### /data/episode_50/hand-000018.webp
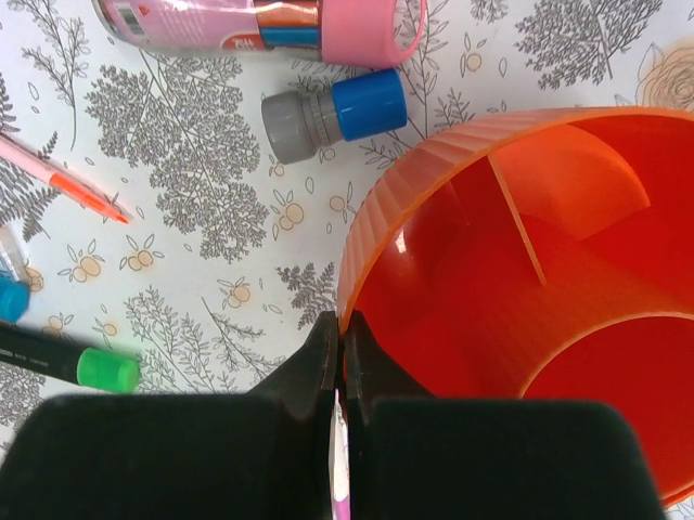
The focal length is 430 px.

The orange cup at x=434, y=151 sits 14.7 cm from the camera.
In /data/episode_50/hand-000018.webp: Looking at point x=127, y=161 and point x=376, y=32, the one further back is point x=127, y=161.
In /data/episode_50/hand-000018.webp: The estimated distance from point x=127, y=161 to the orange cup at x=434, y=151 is 17.6 cm.
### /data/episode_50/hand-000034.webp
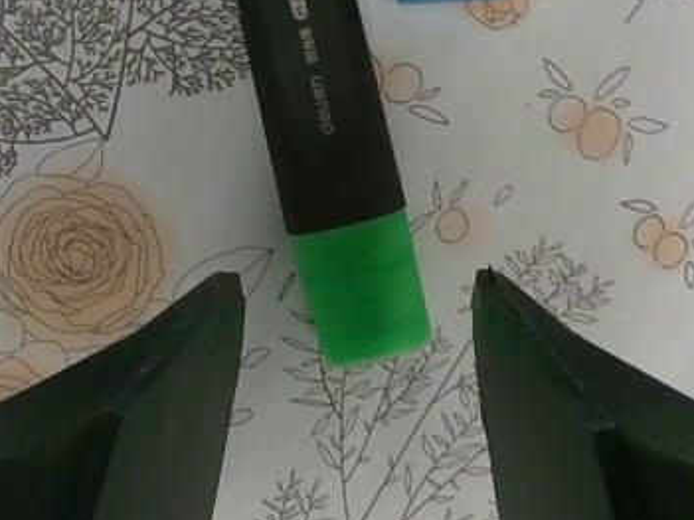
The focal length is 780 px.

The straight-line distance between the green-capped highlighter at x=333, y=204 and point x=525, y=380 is 7.6 cm.
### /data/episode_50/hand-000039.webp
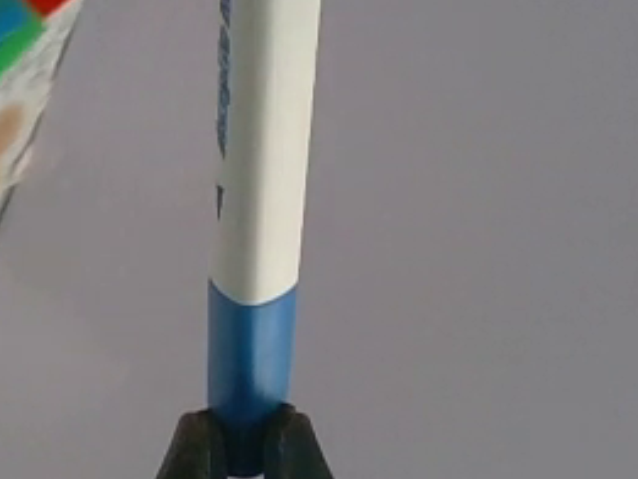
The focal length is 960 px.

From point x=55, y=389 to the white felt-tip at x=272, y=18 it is 57.7 cm.
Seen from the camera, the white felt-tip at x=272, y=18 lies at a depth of 11.4 cm.
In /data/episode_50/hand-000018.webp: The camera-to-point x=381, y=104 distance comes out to 18.9 cm.
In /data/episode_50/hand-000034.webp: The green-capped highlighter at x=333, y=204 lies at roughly 16.7 cm from the camera.
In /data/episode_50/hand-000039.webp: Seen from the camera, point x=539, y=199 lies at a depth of 54.9 cm.
